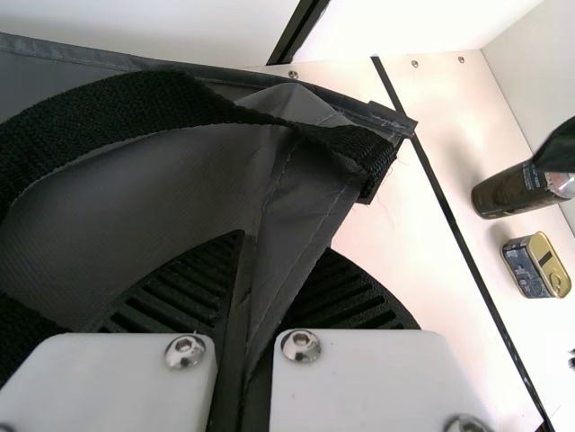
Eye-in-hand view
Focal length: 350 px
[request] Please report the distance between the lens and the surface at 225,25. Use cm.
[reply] 37.6 cm.
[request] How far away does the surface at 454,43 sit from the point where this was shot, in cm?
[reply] 64.8 cm.
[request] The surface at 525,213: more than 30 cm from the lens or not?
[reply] Yes.
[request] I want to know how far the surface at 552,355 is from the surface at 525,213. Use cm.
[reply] 23.5 cm.
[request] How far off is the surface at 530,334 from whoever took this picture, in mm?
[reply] 537 mm.
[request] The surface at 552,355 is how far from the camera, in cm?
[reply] 54.4 cm.
